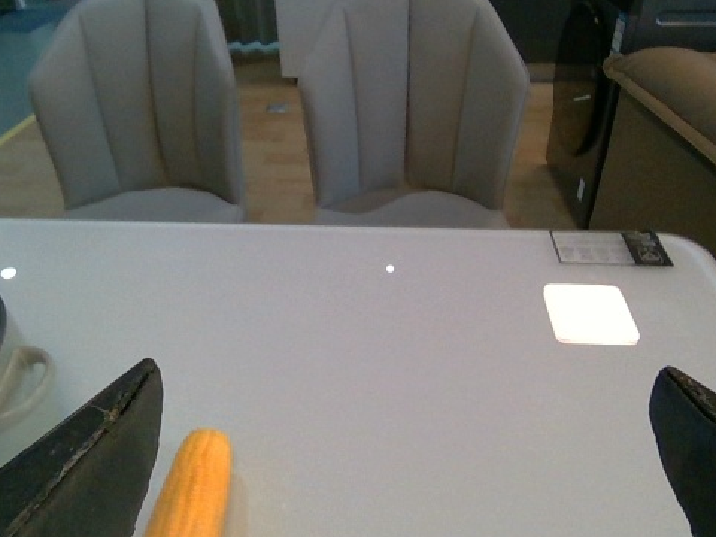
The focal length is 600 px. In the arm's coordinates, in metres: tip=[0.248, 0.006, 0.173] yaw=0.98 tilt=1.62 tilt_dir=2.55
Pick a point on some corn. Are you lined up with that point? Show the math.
Corn: pixel (182, 516)
Going straight down, the gripper lands: below the picture
Gap right in the picture ≈ -0.130 m
Gap up in the picture ≈ 0.186 m
Picture right, in the arm's axes = (cos(yaw), sin(yaw)) = (cos(0.98), sin(0.98)) = (0.557, 0.830)
Picture up, in the arm's axes = (-sin(yaw), cos(yaw)) = (-0.830, 0.557)
Move = gap right × picture right + gap up × picture up = -0.130 × (0.557, 0.830) + 0.186 × (-0.830, 0.557) = (-0.227, -0.004) m
Goal = tip + move = (0.248, 0.006) + (-0.227, -0.004) = (0.021, 0.002) m
Length of the move = √((-0.227)² + (-0.004)²) = 0.227 m
Lined up (within 0.02 m)? 0.227 ≥ 0.02, so no
